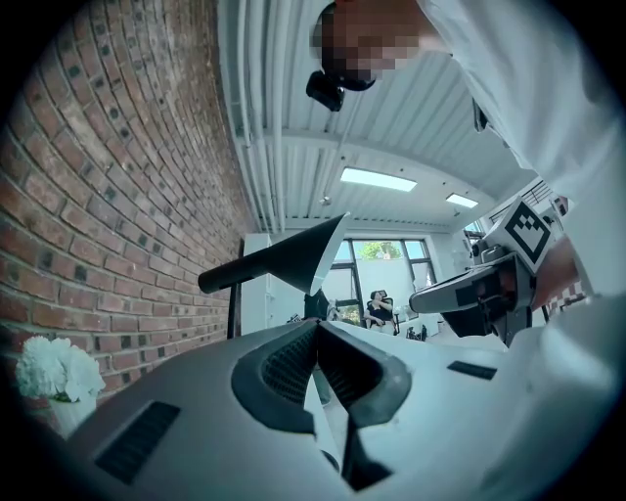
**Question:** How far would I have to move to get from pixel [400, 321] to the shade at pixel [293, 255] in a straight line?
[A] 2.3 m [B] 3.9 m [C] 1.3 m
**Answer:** B

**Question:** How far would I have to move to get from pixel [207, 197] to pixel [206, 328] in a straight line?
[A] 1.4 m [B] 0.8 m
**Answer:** B

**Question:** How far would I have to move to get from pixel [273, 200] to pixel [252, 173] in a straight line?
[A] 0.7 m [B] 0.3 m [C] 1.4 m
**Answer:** A

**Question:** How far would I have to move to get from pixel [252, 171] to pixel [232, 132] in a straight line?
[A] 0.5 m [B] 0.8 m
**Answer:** A

